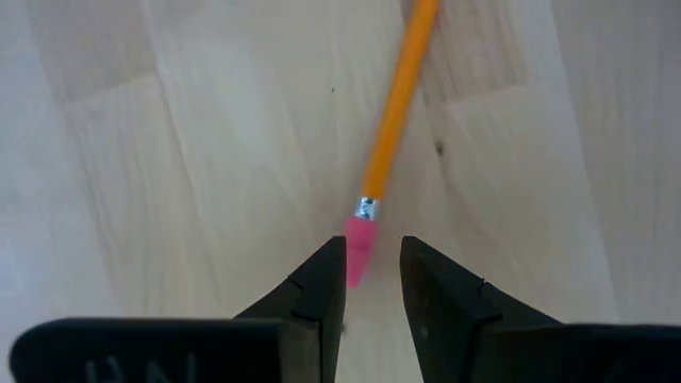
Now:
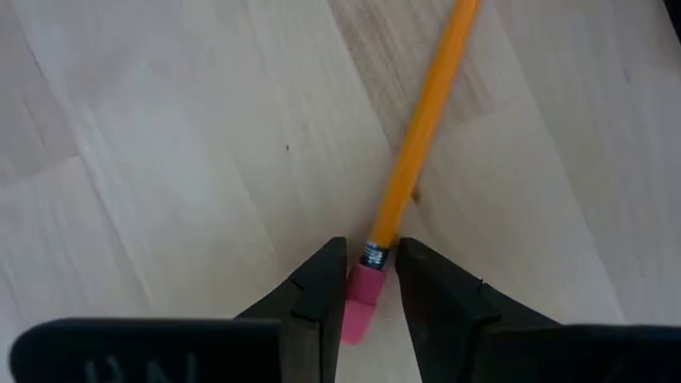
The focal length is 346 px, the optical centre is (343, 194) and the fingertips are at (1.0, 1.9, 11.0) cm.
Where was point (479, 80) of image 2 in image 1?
[516, 47]
